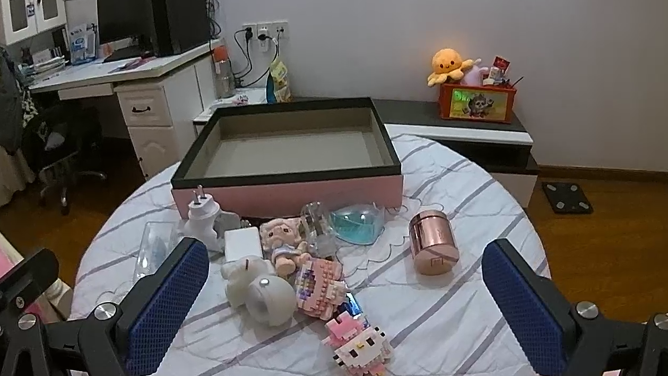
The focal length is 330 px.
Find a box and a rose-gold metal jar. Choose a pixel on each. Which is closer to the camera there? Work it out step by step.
Box: at (460, 102), depth ≈ 131.4 cm
Rose-gold metal jar: at (433, 246), depth ≈ 28.5 cm
Compare the depths: 28.5 < 131.4
Closer to the camera: rose-gold metal jar
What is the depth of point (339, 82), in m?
1.592
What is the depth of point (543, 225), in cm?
127.9
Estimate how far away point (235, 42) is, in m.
1.568
